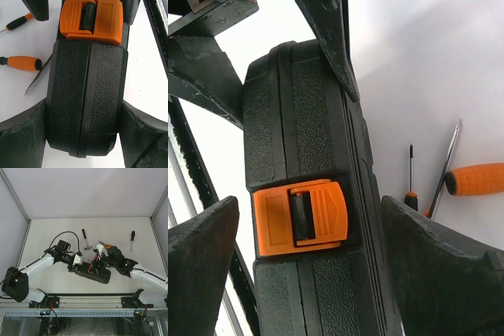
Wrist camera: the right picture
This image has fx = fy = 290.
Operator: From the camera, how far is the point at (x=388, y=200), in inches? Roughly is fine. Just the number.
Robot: 5
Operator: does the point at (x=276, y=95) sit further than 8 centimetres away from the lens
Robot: Yes
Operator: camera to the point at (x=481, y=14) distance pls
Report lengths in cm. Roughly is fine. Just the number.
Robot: 31
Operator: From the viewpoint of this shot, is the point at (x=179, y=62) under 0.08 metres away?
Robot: No
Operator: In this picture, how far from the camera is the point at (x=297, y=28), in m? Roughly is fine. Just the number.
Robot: 0.35
